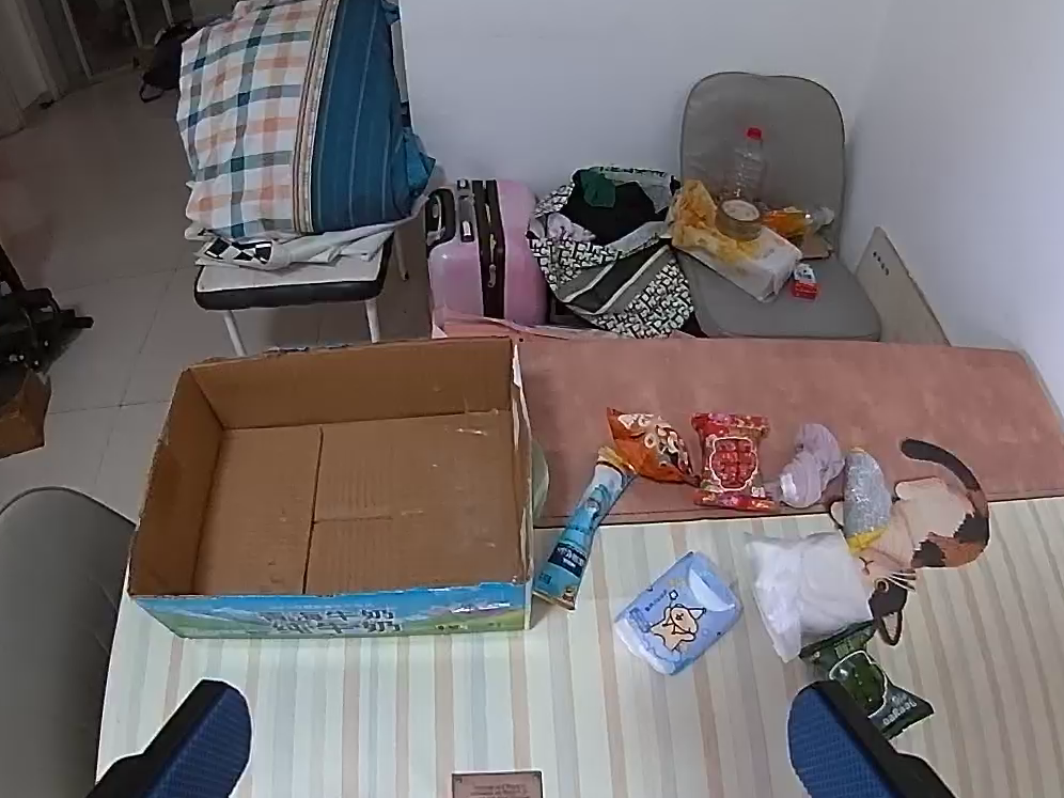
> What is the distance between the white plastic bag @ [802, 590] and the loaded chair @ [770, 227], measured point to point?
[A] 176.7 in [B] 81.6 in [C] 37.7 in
C
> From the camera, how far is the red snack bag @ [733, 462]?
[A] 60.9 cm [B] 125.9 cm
A
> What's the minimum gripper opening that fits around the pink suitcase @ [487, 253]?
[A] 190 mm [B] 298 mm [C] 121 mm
A
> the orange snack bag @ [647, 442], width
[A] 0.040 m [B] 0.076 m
B
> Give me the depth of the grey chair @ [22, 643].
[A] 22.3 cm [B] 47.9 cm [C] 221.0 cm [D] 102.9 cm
B
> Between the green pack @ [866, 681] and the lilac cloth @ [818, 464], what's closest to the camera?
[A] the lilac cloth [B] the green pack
B
